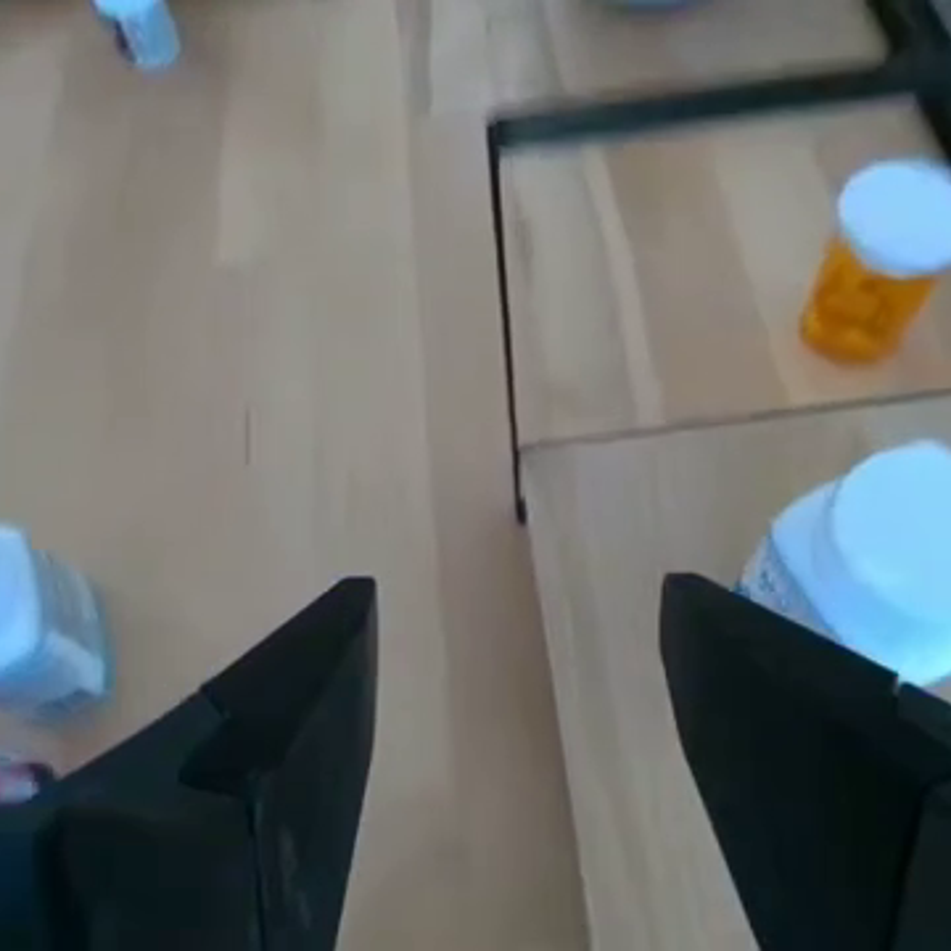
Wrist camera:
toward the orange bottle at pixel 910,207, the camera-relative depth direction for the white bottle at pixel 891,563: farther
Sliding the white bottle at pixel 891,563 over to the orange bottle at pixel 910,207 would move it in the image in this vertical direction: up.
